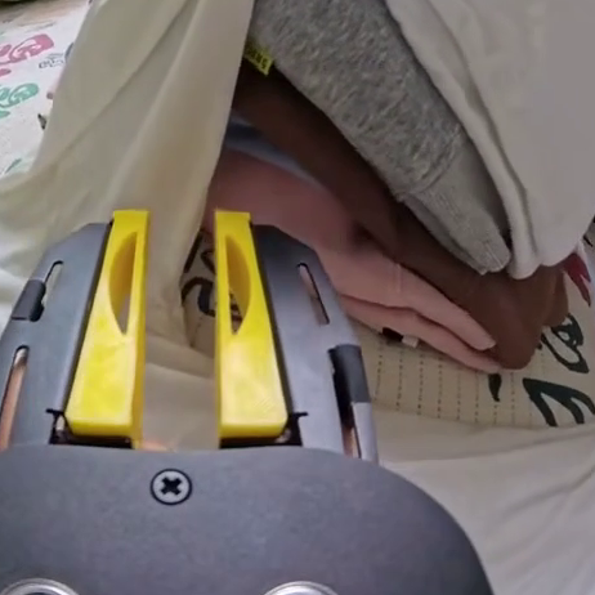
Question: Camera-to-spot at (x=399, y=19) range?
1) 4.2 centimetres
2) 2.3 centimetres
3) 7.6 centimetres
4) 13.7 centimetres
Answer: 4

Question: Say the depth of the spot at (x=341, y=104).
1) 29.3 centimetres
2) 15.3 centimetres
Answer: 2

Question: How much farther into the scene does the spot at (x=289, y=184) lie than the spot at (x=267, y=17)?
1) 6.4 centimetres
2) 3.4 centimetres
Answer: 1

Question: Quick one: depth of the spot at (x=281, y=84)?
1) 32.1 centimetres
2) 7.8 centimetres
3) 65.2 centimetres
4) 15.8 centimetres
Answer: 4

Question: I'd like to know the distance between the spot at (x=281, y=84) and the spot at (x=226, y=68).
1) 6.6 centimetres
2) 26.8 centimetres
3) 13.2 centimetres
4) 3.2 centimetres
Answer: 4

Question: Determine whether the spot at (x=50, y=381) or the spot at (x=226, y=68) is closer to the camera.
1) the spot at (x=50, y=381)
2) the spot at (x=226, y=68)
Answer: 1

